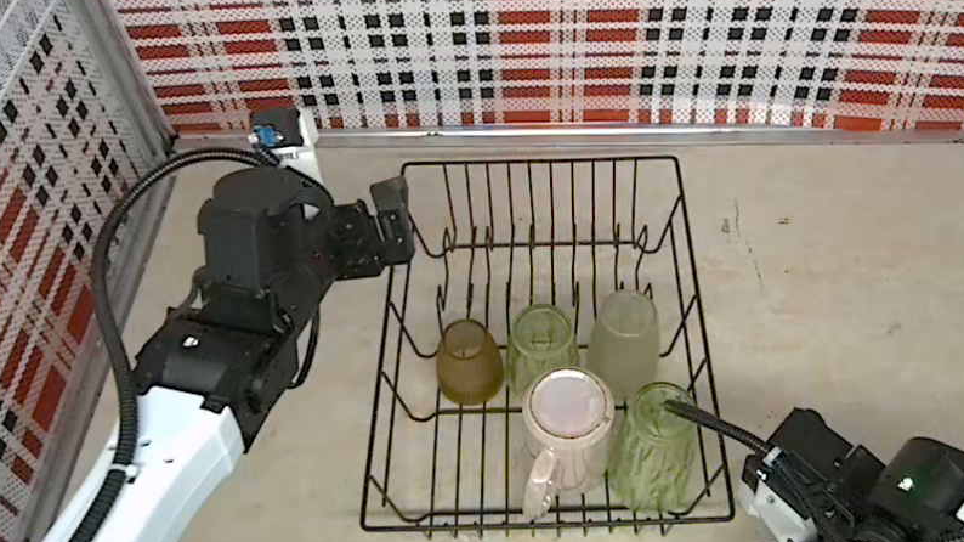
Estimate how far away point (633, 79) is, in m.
1.238
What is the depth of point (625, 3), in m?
1.139
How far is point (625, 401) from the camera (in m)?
0.794
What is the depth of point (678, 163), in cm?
105.2
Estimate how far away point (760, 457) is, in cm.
65.2
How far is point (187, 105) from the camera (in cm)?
123.5
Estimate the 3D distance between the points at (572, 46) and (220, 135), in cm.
52.8
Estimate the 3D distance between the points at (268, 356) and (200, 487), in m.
0.090
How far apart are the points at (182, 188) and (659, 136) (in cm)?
67.4
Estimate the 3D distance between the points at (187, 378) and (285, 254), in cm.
9.9
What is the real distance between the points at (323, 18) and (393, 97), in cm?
16.1
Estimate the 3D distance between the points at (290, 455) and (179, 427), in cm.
47.0
